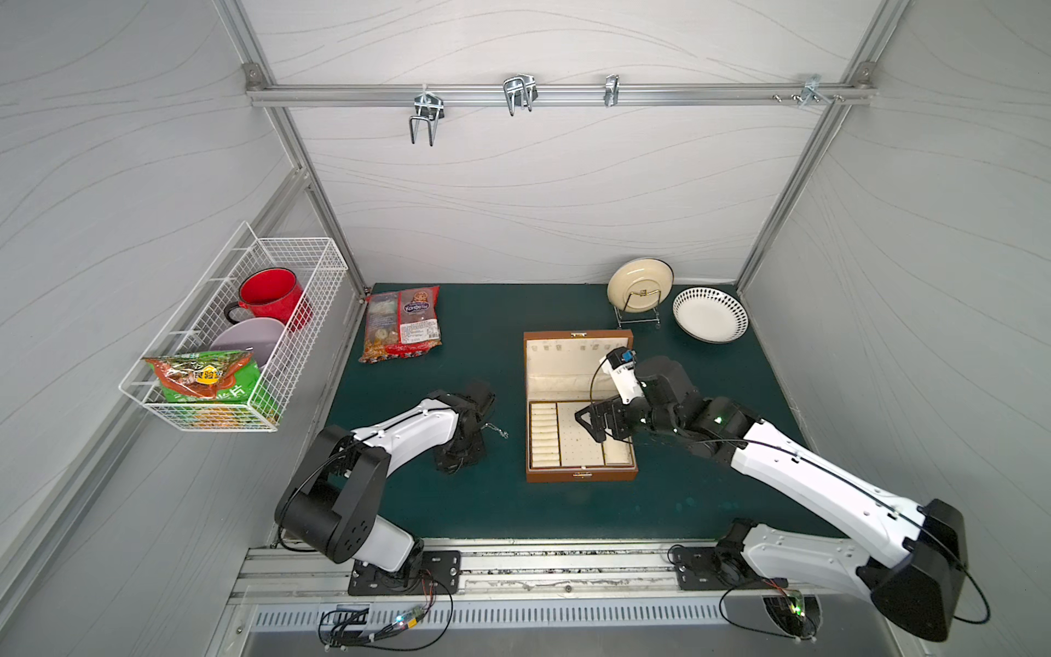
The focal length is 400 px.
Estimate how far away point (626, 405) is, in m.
0.670
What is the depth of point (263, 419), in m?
0.568
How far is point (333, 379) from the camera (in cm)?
108.2
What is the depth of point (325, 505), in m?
0.446
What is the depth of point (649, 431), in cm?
63.8
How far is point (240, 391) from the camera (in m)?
0.559
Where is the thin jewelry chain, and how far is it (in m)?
(506, 435), 0.930 m
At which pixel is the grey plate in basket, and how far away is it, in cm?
(265, 332), 63.9 cm
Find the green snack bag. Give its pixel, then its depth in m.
(226, 376), 0.542 m
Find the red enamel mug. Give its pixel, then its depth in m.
(274, 292), 0.666 m
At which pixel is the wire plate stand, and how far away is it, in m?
(655, 321), 1.121 m
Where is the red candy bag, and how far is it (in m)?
(401, 323), 1.081 m
